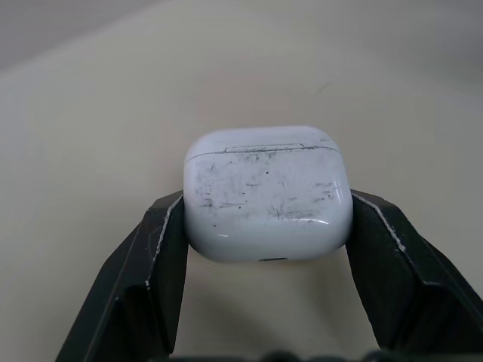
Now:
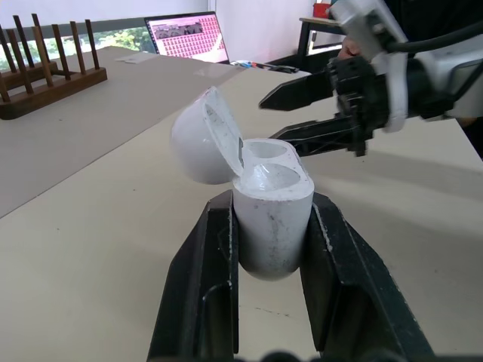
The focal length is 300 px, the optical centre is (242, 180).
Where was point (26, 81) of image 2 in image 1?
out of view
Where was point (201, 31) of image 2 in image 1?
out of view
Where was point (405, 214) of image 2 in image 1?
out of view
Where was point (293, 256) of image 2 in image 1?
on the gripper
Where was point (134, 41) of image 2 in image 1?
out of view
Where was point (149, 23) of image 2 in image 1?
out of view
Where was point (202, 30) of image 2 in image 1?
out of view
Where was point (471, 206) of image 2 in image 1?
out of view
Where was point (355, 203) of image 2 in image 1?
out of view
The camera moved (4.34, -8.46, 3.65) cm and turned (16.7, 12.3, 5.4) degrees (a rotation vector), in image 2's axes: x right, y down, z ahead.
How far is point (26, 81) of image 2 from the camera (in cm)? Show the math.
Same point in image 1: out of view, so can't triangulate
Depth ≈ 37.6 cm
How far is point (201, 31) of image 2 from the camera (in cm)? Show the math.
Same point in image 1: out of view, so can't triangulate
Depth ≈ 105.6 cm
